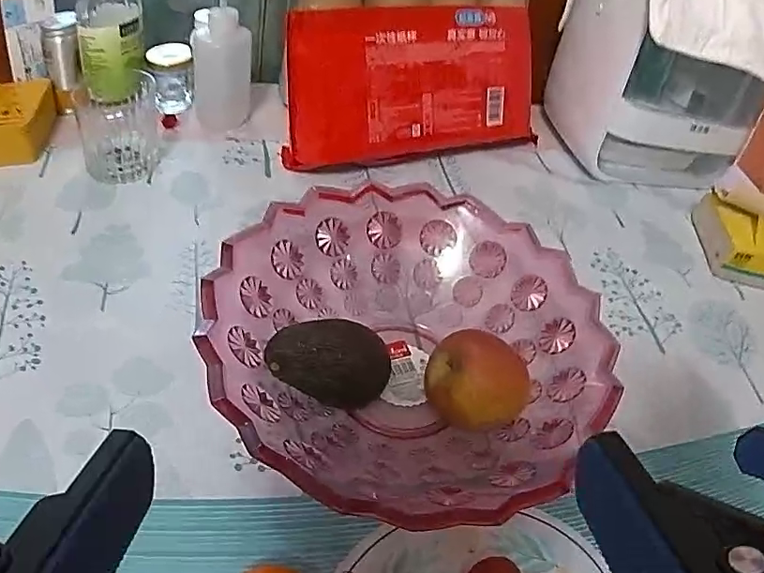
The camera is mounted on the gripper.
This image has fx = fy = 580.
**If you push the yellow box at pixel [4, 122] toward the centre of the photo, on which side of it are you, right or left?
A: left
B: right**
A

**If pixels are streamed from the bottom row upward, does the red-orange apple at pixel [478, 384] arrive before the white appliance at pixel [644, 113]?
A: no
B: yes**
B

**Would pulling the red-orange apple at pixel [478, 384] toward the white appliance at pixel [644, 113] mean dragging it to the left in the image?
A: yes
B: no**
B

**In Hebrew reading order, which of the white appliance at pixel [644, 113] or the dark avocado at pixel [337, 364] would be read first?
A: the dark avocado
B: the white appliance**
B

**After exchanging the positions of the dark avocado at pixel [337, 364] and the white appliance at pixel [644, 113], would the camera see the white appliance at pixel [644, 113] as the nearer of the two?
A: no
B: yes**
B

